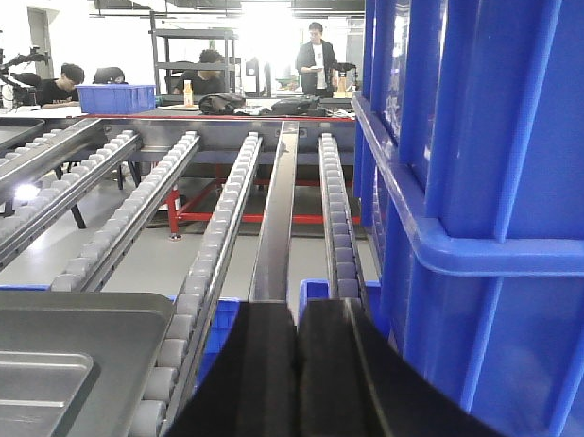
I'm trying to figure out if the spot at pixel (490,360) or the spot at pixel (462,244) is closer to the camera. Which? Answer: spot at pixel (462,244)
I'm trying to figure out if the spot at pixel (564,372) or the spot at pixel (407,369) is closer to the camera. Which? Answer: spot at pixel (407,369)
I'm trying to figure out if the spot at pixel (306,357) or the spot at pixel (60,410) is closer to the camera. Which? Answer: spot at pixel (306,357)
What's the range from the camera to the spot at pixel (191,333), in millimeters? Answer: 455
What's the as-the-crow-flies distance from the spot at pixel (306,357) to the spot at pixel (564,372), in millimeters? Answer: 270
